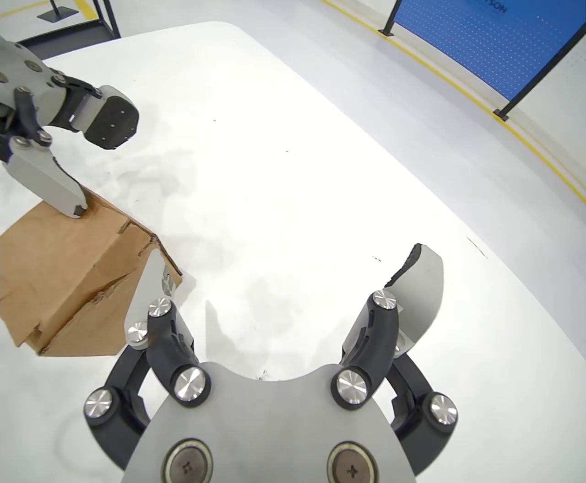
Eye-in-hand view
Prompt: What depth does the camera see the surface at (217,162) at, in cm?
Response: ~27.4 centimetres

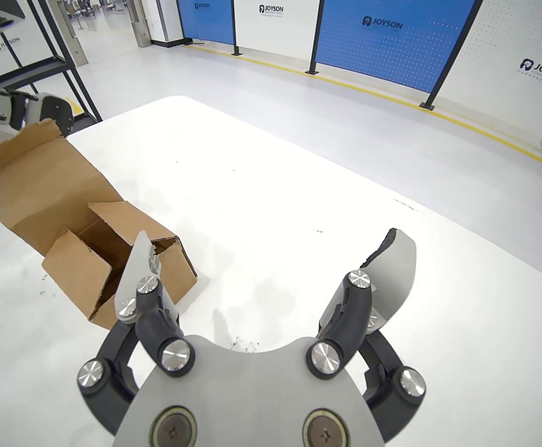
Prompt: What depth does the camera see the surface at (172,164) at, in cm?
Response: ~37.2 centimetres

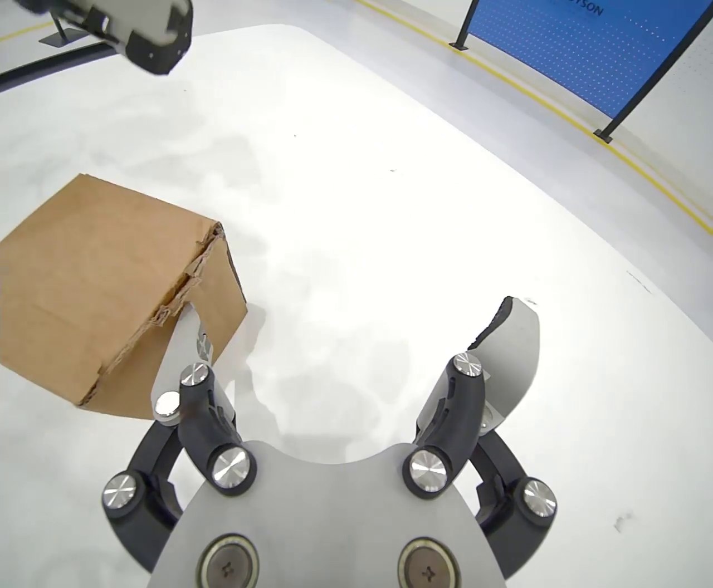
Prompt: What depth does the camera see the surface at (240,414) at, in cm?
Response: ~16.1 centimetres

